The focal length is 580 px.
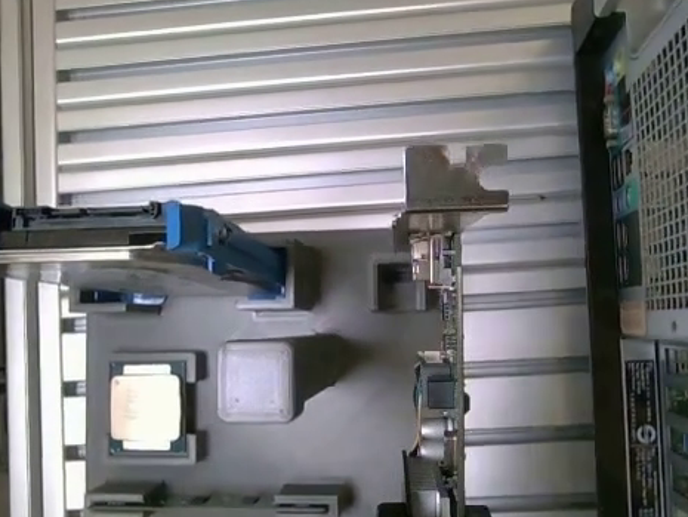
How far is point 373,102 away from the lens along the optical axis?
0.36 m

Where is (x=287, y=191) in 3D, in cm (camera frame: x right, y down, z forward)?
(-3.3, -4.0, 35.9)

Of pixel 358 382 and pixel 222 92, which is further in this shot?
pixel 222 92

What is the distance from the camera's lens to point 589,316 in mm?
311

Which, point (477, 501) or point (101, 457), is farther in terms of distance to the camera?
point (101, 457)

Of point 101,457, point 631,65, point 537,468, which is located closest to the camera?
point 631,65

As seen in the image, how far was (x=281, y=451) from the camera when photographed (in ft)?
1.09

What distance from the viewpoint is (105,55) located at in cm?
39.0

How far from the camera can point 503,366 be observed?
32.6 centimetres

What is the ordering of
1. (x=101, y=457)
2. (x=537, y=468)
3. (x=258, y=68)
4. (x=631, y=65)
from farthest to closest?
(x=258, y=68) > (x=101, y=457) > (x=537, y=468) > (x=631, y=65)

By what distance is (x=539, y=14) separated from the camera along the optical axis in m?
0.34

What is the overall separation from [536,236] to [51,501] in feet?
1.10

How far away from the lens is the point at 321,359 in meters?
0.28

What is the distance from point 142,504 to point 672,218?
0.986ft

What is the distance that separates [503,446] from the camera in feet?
1.05

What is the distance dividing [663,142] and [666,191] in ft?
0.07

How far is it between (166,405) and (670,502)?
0.903 feet

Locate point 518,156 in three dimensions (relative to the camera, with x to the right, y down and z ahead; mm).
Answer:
(102, -59, 338)

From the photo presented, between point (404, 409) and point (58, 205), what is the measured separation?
0.25 metres

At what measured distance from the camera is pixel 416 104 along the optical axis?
35.2 cm

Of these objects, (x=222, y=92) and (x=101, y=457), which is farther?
(x=222, y=92)

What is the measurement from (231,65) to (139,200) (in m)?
0.10

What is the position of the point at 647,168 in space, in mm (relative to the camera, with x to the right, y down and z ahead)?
(139, -41, 259)
